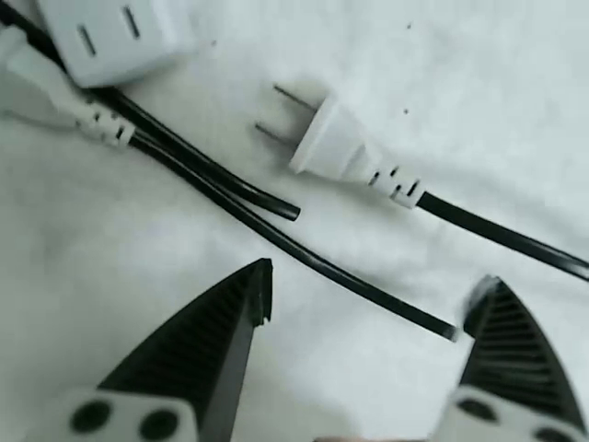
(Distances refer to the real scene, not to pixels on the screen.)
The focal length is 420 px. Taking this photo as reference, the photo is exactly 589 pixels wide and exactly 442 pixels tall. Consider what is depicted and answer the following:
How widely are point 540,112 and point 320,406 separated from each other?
141 millimetres

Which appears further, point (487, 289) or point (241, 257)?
point (241, 257)

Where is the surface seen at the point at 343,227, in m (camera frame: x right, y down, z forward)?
(0.019, 0.004, 0.145)

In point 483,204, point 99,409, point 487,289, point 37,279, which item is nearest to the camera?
point 99,409

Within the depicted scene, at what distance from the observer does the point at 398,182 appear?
0.13 metres

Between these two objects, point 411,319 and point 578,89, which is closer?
point 578,89

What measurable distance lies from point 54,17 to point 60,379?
0.15 m

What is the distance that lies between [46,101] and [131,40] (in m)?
0.04

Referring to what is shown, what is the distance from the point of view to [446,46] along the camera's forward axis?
118 millimetres

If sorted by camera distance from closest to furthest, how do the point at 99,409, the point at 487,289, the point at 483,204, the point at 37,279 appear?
the point at 99,409 < the point at 487,289 < the point at 483,204 < the point at 37,279

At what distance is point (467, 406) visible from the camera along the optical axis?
74 millimetres

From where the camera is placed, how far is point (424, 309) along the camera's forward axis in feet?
0.52

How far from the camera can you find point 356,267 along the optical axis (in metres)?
0.15

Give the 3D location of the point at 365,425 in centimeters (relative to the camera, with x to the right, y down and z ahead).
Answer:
(3.4, 9.3, 18.7)

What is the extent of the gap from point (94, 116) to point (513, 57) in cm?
12.3

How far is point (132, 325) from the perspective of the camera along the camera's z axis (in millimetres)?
168

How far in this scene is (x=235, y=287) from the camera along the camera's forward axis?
11.7cm

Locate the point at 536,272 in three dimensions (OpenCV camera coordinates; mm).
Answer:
(87, 20, 149)

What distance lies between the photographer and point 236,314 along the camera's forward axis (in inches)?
4.18

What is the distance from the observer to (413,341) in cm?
16.5

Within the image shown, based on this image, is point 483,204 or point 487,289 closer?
point 487,289

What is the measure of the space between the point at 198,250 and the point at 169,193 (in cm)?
2.4
